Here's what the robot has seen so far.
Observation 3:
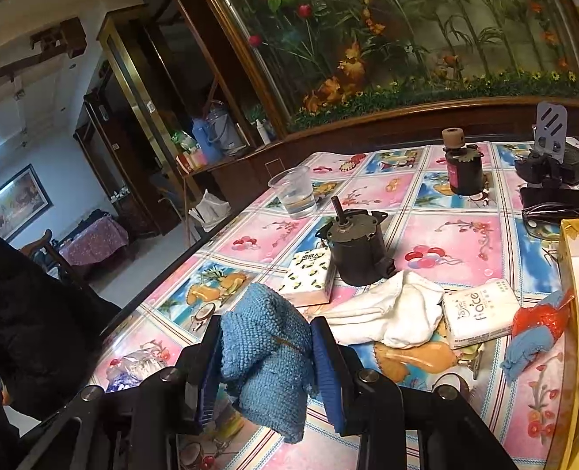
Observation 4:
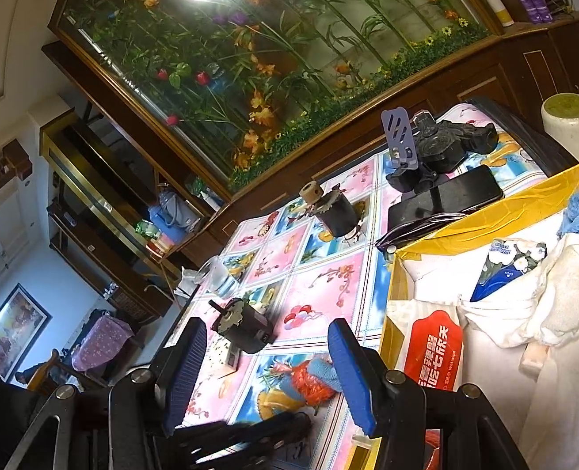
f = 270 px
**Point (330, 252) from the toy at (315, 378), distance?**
22.1 cm

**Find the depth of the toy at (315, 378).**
23.5 cm

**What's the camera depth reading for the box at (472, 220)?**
20.3 cm

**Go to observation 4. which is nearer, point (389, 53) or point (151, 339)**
Point (389, 53)

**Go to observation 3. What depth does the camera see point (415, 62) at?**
99.1 cm

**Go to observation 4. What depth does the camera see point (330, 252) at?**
42.3 cm

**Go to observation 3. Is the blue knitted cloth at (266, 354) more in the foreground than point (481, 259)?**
Yes

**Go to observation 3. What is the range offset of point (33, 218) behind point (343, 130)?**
168.8 cm

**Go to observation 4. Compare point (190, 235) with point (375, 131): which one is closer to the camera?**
Point (375, 131)

